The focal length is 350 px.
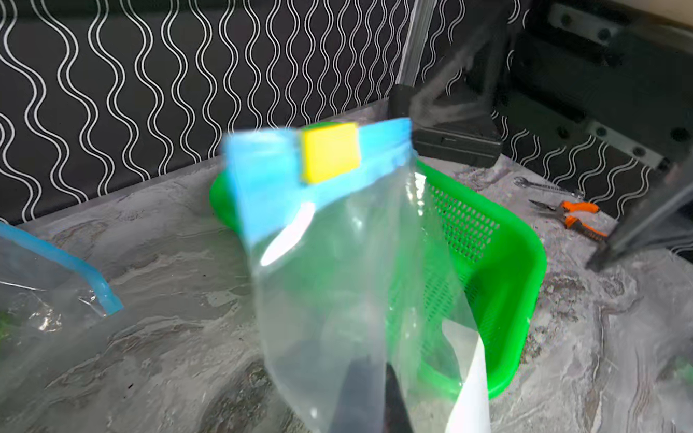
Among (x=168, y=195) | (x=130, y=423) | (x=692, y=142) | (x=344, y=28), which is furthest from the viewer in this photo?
(x=344, y=28)

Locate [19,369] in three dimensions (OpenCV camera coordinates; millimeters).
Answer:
(-293, 127, 354)

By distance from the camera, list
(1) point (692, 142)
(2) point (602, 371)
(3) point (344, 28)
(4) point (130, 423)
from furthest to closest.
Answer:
1. (3) point (344, 28)
2. (2) point (602, 371)
3. (4) point (130, 423)
4. (1) point (692, 142)

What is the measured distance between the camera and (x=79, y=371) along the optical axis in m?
0.36

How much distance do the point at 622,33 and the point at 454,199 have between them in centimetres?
36.4

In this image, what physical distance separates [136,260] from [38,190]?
0.16 meters

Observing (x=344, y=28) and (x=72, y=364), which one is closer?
(x=72, y=364)

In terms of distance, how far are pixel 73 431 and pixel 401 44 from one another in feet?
2.81

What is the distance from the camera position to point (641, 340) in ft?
1.54

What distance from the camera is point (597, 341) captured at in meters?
0.46

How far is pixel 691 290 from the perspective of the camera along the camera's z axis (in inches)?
21.75

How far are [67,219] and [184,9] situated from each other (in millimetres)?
293

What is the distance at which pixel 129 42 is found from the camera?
0.44m

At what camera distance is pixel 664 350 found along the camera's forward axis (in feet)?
1.52

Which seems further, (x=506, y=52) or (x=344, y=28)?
(x=344, y=28)

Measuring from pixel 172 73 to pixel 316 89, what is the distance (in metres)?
0.29

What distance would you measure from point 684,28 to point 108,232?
56.4 cm

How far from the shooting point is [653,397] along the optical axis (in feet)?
1.35

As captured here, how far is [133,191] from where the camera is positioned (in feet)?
1.71

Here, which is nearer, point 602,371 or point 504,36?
point 504,36

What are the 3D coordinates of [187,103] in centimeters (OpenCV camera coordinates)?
(-23.6, -16.1, 53.3)

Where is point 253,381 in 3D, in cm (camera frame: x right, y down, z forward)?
(-9.1, 15.2, 37.1)

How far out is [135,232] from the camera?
18.67 inches
